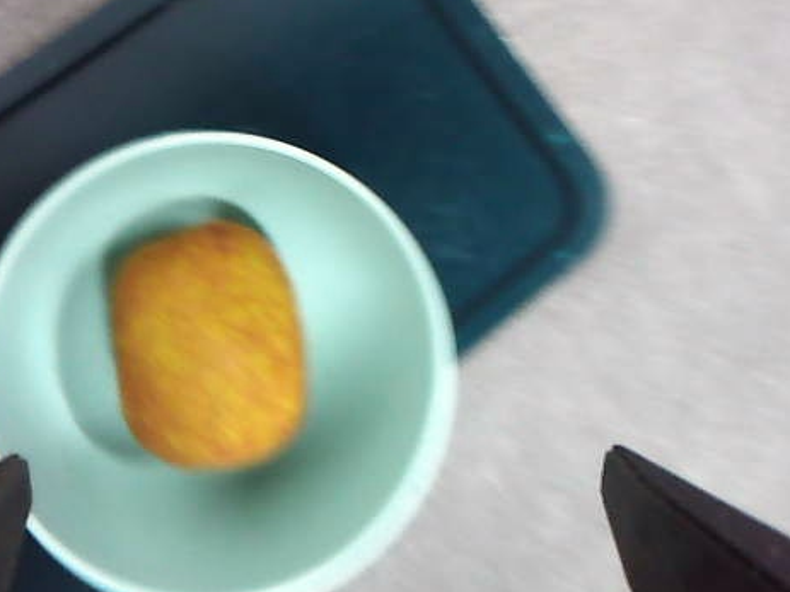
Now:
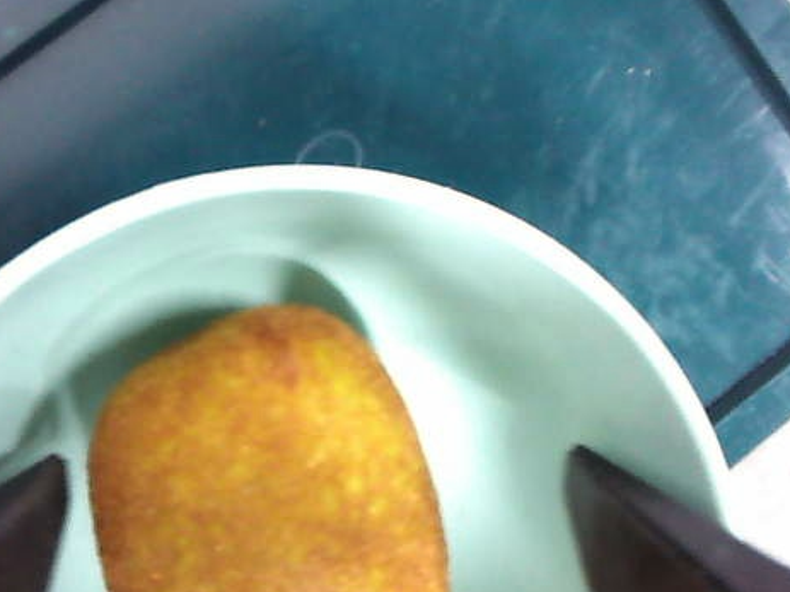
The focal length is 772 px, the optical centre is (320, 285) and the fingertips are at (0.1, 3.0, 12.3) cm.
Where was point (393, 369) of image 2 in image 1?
[282, 258]
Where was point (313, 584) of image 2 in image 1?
[227, 355]
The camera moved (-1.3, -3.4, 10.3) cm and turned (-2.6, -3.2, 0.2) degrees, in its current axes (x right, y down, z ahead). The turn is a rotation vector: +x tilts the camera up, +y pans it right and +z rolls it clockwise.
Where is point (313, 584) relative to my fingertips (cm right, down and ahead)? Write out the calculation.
Match in image 1: (227, 355)
Lens distortion: small
Without the rotation = (227, 355) rotated by (2.6, 3.2, -0.2) degrees = (271, 320)
Parallax in y = 320 - 584 = -264 px
Pixels from centre = 320 - 285 = 35 px
Depth = (focal length * move down - pixels from centre * move ahead) / parallax = (772 * (-3.4) - 35 * 10.3) / (-264) = (-2624.8 - 360.5) / (-264) = -2985.3 / (-264) = 11.3 cm
Right of the camera = (x - centre x) * depth / focal length = (313 - 320) * 11.3 / 772 = -0.1 cm
Down from the camera = (y - centre y) * depth / focal length = (584 - 285) * 11.3 / 772 = 4.4 cm
Offset = (right, down, depth) - fingertips = (-0.1, 4.4, 11.3) - (0.1, 3.0, 12.3) = (-0.2, 1.4, -1.0) cm
Between the fingers? yes
